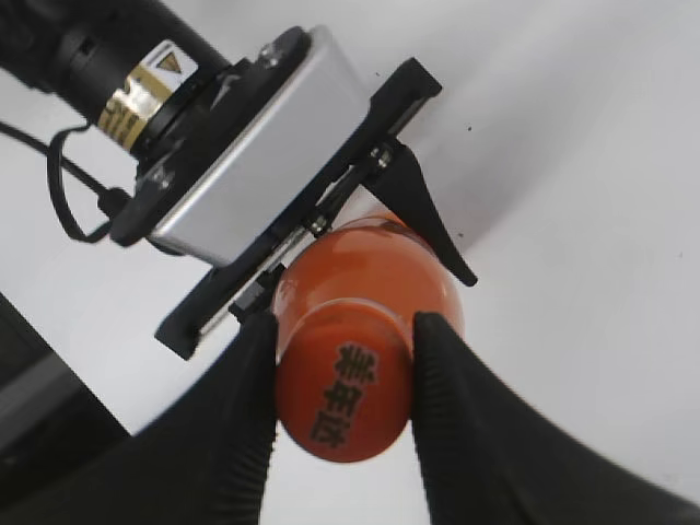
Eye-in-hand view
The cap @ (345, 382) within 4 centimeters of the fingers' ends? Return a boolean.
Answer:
True
